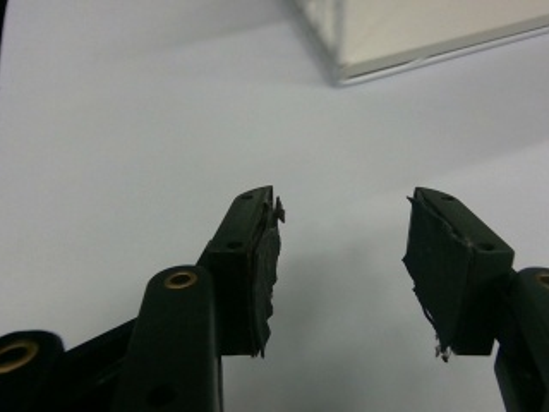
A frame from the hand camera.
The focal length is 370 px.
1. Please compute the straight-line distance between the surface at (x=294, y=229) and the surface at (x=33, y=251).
approximately 125 millimeters
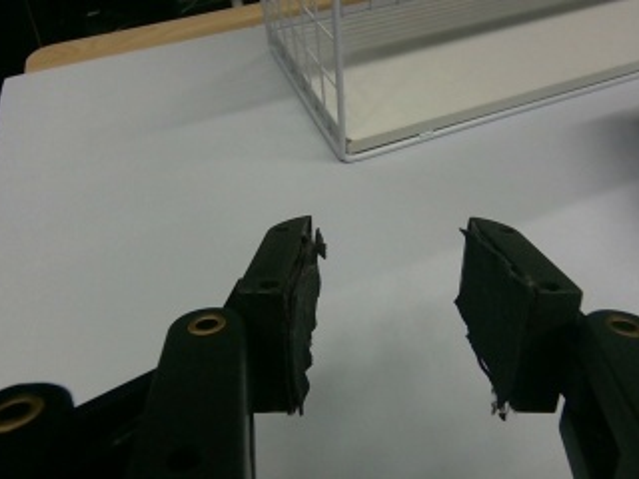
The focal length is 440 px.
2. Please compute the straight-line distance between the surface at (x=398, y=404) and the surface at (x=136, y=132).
approximately 242 millimeters
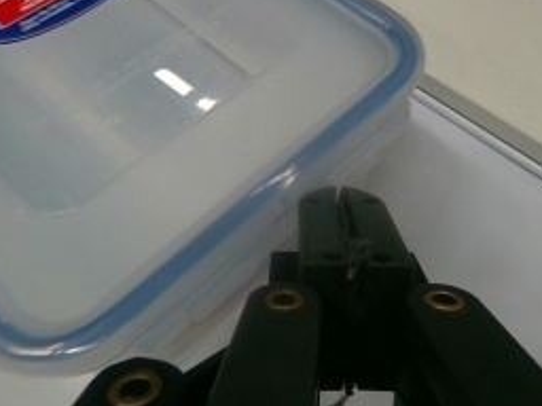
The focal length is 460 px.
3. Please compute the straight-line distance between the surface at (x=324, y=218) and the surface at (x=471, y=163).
approximately 111 millimeters
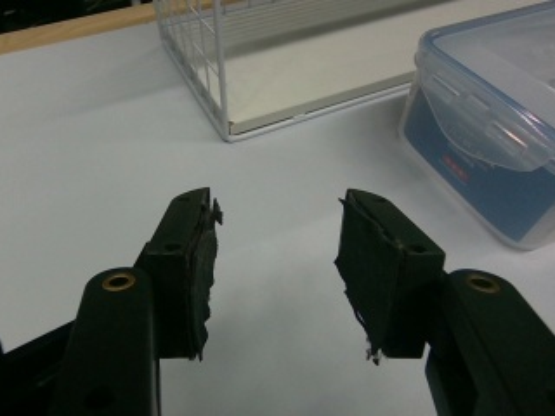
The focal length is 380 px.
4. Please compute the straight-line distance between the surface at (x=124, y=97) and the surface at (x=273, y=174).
approximately 142 millimeters
